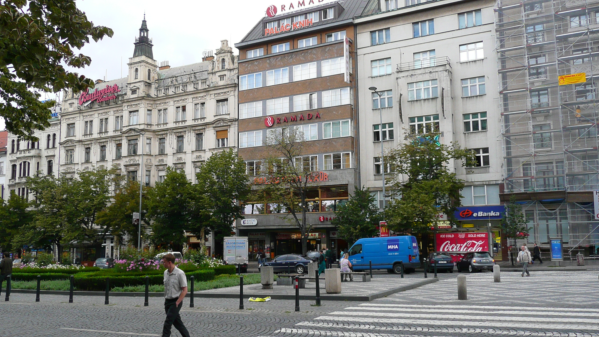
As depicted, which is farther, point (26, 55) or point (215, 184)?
point (215, 184)

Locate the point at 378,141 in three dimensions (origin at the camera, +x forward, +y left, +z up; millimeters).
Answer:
(46835, -7108, 2446)

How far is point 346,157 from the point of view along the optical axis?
46285 millimetres

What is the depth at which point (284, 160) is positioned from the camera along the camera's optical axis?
42.9 meters

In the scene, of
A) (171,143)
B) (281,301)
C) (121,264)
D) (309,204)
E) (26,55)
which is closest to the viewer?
(26,55)

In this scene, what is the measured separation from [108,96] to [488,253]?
1861 inches

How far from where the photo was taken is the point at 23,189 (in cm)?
6718

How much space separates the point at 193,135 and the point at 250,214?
12117mm

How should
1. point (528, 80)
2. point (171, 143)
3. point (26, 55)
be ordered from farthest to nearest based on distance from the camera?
point (171, 143), point (528, 80), point (26, 55)

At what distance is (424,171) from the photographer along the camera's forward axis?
38857mm

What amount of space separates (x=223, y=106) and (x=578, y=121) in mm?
33256

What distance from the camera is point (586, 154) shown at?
3690cm

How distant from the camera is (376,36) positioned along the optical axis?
1902 inches

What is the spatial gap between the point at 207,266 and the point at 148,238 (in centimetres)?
2298

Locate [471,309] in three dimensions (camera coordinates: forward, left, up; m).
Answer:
(13.51, -4.43, -3.64)

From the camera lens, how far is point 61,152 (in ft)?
216

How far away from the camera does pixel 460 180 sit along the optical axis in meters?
39.3

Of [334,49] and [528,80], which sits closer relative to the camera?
[528,80]

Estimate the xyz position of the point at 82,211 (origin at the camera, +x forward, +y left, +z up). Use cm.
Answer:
(5227, 2206, -435)

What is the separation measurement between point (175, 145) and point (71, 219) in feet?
43.3

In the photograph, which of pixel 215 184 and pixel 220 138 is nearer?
pixel 215 184

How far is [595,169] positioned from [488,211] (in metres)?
8.19

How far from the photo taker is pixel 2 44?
835 cm
